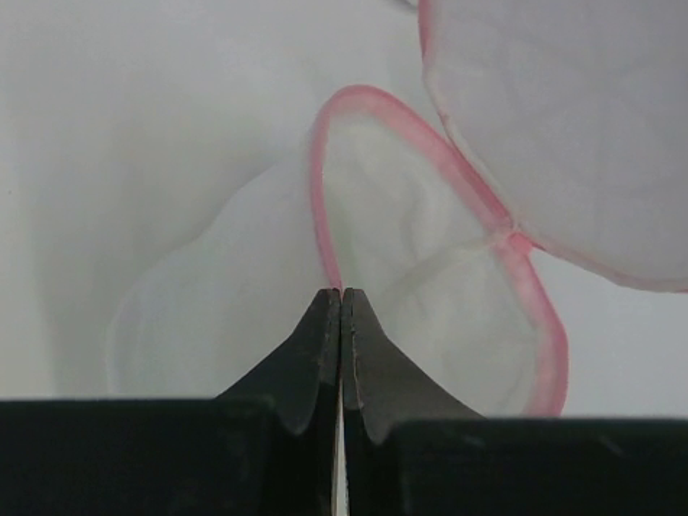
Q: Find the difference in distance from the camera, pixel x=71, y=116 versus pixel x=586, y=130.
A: 13.1cm.
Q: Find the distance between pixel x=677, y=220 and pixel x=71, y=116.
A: 30.5cm.
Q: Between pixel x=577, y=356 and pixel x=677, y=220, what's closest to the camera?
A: Pixel x=677, y=220.
